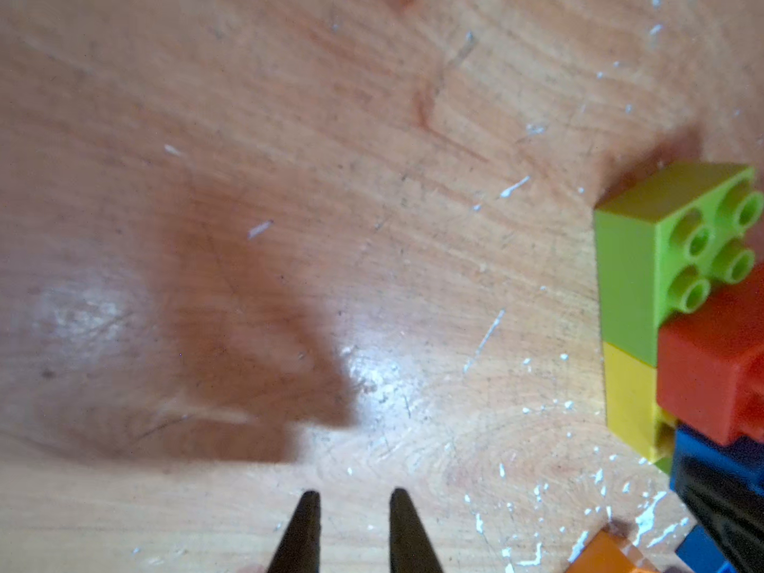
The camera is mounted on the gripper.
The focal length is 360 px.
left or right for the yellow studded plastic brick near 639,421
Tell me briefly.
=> Should be right.
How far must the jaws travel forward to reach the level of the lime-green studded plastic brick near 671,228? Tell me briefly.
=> Approximately 30 millimetres.
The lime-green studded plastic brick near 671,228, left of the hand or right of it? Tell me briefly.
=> Going by the photo, right.
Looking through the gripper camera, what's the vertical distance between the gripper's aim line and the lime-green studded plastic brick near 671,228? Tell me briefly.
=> Go 63 millimetres up.
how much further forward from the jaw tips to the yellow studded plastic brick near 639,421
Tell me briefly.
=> Estimated 40 millimetres.
